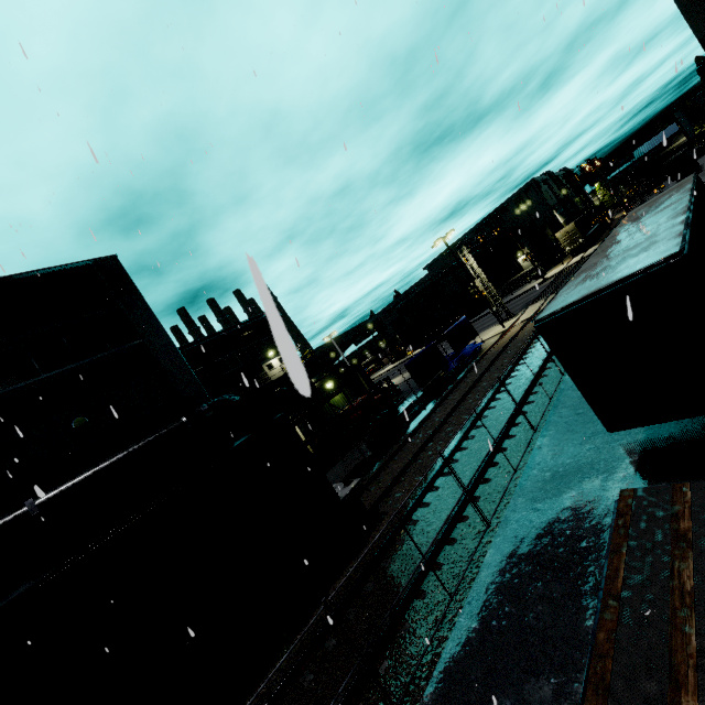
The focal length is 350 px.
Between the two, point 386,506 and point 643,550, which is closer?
point 643,550

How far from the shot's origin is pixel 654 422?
6.86 meters

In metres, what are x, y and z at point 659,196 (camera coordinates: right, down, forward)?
(13.56, -6.89, 15.58)

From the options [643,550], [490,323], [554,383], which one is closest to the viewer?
[643,550]

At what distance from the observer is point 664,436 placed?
323 inches

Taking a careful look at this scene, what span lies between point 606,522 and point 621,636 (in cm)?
417

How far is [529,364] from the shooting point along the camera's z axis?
700 inches

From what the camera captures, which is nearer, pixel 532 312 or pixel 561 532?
pixel 561 532

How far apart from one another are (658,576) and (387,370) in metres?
66.9

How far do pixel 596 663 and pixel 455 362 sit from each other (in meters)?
26.9

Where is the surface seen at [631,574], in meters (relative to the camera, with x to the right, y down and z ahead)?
(3.26, 2.59, 4.12)

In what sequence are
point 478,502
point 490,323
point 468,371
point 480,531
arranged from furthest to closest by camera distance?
point 490,323 → point 468,371 → point 478,502 → point 480,531

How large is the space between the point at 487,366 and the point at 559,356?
1461cm

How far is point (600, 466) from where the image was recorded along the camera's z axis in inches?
339

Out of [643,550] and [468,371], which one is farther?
[468,371]

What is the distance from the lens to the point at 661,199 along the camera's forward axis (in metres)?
13.9

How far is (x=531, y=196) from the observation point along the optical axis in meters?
73.2

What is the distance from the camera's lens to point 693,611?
3424 millimetres

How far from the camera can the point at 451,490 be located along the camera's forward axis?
11.0m

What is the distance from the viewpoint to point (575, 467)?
9117mm

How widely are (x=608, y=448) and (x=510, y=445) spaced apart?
278cm

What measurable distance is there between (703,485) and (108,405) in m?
16.5

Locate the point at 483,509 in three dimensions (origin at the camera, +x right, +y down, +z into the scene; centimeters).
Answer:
(340, 409, 919)
